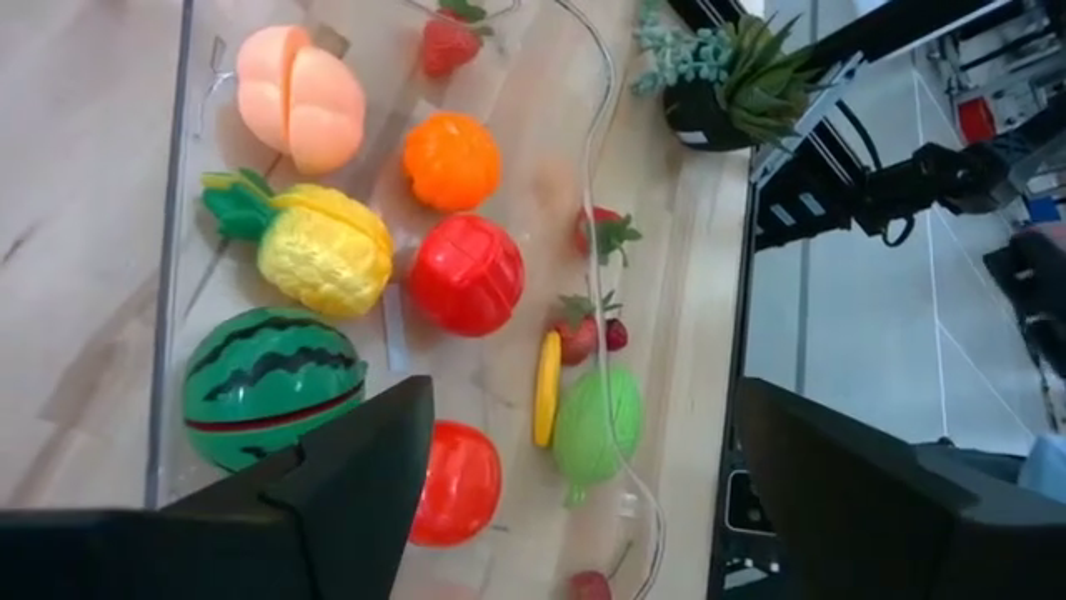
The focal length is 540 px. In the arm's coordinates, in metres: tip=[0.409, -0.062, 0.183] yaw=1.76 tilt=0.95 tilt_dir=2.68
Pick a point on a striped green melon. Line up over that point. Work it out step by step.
Striped green melon: at (275, 375)
Where the gripper would land: (307, 455)
Offset right in the picture ≈ -0.032 m
Offset up in the picture ≈ 0.020 m
Picture right, in the arm's axes = (cos(yaw), sin(yaw)) = (cos(1.76), sin(1.76)) = (-0.188, 0.982)
Picture up, in the arm's axes = (-sin(yaw), cos(yaw)) = (-0.982, -0.188)
Move = offset right × picture right + offset up × picture up = -0.032 × (-0.188, 0.982) + 0.020 × (-0.982, -0.188) = (-0.014, -0.035) m
New position = tip + move = (0.409, -0.062) + (-0.014, -0.035) = (0.395, -0.097) m
Length of the move = √((-0.014)² + (-0.035)²) = 0.038 m
Lined up to begin with (within 0.02 m)? 0.038 ≥ 0.02, so no
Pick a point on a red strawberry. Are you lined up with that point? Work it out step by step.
Red strawberry: at (617, 334)
Where the gripper would land: (307, 455)
Offset right in the picture ≈ 0.173 m
Offset up in the picture ≈ 0.082 m
Picture right, in the arm's axes = (cos(yaw), sin(yaw)) = (cos(1.76), sin(1.76)) = (-0.188, 0.982)
Picture up, in the arm's axes = (-sin(yaw), cos(yaw)) = (-0.982, -0.188)
Move = offset right × picture right + offset up × picture up = 0.173 × (-0.188, 0.982) + 0.082 × (-0.982, -0.188) = (-0.113, 0.154) m
New position = tip + move = (0.409, -0.062) + (-0.113, 0.154) = (0.296, 0.092) m
Length of the move = √((-0.113)² + 0.154²) = 0.191 m
Lined up (within 0.02 m)? 0.191 ≥ 0.02, so no
